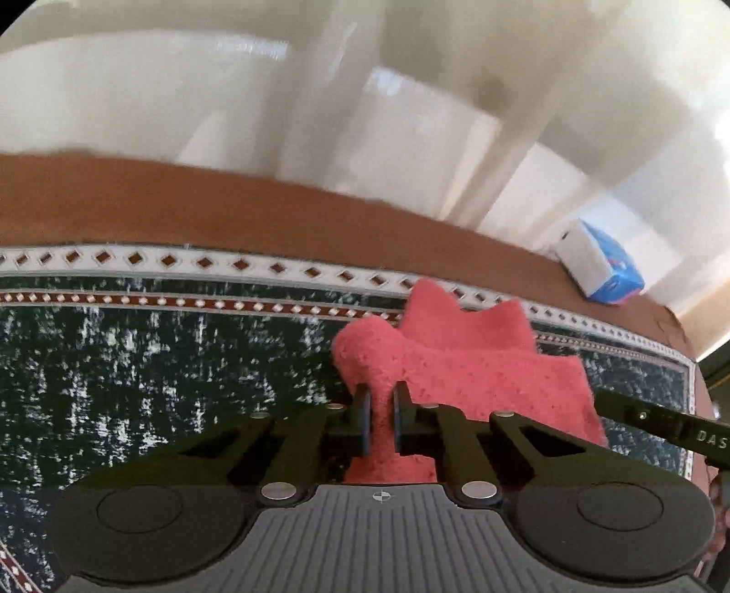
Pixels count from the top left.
What distance is there between the point at [382, 513] and the pink fuzzy cloth seen at [475, 365]? Write numbers in words.
Fifteen centimetres
From the camera's viewpoint, is the pink fuzzy cloth seen at [475, 365] closer in than the dark patterned table cover seen at [137, 374]? Write 1 for yes and 0 for no.
0
Report the depth value at the point at [382, 513]. Write numbers in words.
Five centimetres
From the camera's point of view, how much farther is the point at [362, 218] than the point at [496, 380]? Write numbers in words.
Nine centimetres
The point at [611, 280] vs the point at [513, 336]: is the first one nearer the camera? Write 1 for yes and 0 for no.
0
